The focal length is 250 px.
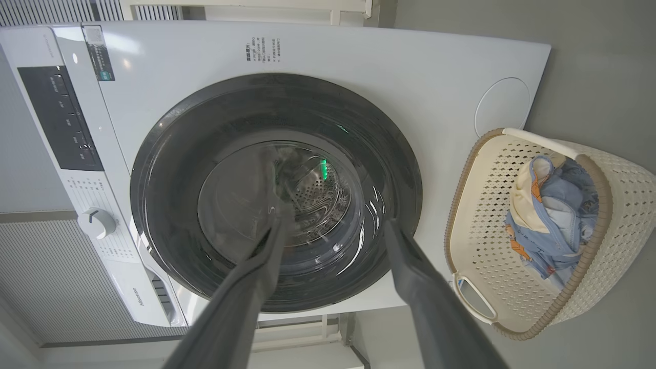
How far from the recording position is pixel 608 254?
0.250 meters

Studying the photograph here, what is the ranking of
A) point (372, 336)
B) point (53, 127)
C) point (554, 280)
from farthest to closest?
point (372, 336) → point (554, 280) → point (53, 127)

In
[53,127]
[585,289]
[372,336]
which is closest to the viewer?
[585,289]

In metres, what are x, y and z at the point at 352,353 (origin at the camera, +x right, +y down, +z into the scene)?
(0.154, 1.028, 1.505)

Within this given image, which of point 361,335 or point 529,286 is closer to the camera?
point 529,286

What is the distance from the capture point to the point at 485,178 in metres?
0.435

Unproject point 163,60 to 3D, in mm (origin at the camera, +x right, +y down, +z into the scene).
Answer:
(-207, -157, 311)

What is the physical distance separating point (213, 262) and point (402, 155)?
1.266 ft

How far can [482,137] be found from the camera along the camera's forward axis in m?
0.385

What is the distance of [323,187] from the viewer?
482mm

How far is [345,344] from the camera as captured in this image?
1588 millimetres

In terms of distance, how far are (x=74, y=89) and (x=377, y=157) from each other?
424mm

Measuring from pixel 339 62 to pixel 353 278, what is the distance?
393 mm

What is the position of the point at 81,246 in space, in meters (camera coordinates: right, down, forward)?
(-1.234, 0.315, 1.206)

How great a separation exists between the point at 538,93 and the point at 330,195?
40.4cm

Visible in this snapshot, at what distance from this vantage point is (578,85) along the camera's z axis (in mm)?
353

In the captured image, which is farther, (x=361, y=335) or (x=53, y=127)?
(x=361, y=335)

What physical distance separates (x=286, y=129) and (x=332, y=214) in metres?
0.218

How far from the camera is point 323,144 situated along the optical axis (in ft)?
1.271

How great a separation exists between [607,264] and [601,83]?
246mm

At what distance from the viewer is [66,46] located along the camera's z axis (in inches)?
11.54

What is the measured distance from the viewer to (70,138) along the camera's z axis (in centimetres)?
34.3

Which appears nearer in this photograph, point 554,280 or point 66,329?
point 554,280
